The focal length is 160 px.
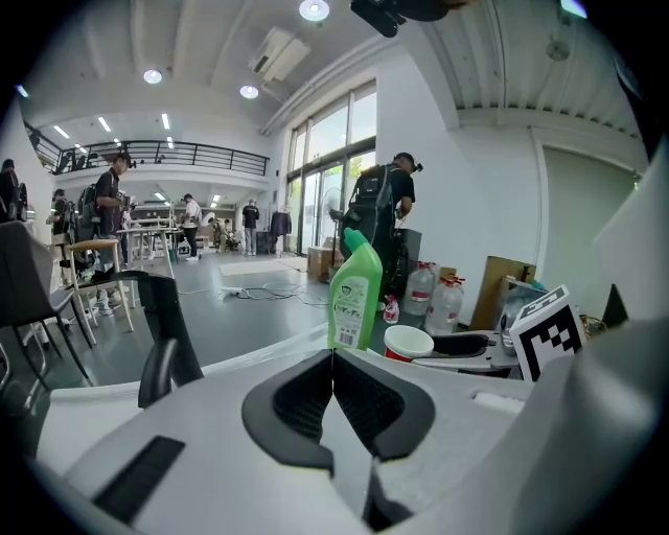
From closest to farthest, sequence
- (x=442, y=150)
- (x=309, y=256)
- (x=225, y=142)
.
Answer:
(x=442, y=150) → (x=309, y=256) → (x=225, y=142)

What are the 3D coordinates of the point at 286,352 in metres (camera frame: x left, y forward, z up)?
(0.094, 0.292, -0.169)

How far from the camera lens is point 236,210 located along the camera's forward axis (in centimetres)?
616.6

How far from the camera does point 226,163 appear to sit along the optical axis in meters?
3.975

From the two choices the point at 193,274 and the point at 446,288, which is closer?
the point at 446,288

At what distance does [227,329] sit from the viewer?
3.330 feet

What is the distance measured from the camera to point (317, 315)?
143.9cm

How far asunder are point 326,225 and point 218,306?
9.260 ft

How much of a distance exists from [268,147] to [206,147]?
214.8 centimetres

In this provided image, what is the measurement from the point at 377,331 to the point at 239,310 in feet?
4.059

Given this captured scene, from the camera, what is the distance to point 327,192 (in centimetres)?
310.2

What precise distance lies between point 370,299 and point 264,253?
16.891 feet

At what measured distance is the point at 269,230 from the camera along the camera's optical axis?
4769 millimetres

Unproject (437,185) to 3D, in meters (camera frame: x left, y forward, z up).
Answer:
(-1.342, 1.684, 1.083)

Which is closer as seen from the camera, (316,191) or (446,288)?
(446,288)

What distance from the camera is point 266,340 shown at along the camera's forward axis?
0.997m

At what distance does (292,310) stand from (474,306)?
6.942 ft

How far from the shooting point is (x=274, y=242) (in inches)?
188.21

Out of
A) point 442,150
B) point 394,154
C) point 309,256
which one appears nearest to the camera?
point 442,150

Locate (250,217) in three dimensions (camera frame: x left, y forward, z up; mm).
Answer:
(2386, 4141, 1485)

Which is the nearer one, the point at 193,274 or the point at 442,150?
the point at 442,150

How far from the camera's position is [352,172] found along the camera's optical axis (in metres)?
2.928

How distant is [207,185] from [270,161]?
230.6 centimetres
